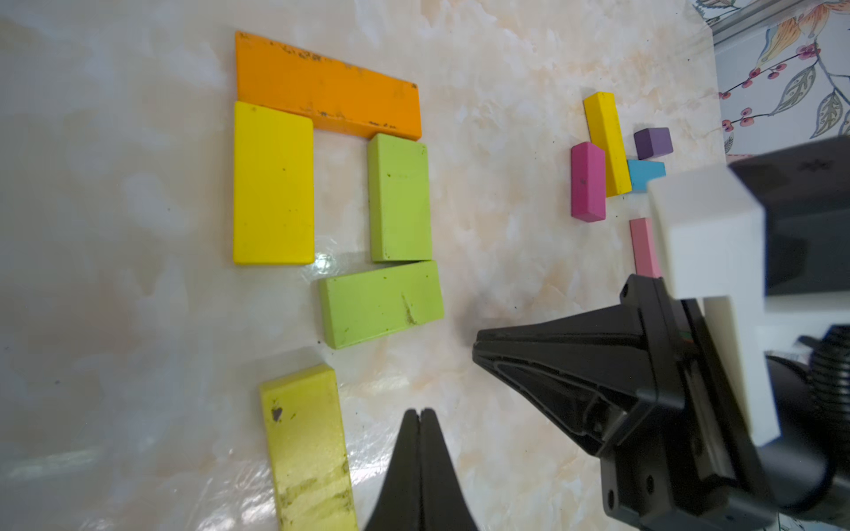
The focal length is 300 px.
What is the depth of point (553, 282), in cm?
23.7
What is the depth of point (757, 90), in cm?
55.8
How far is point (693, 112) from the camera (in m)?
0.46
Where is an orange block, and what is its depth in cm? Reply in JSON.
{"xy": [355, 102], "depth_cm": 14.4}
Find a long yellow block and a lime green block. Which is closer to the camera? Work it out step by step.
Long yellow block: pixel (600, 109), depth ≈ 27.4 cm
Lime green block: pixel (373, 303), depth ≈ 14.1 cm
Comparison: 14.1 < 27.4
Closer: lime green block
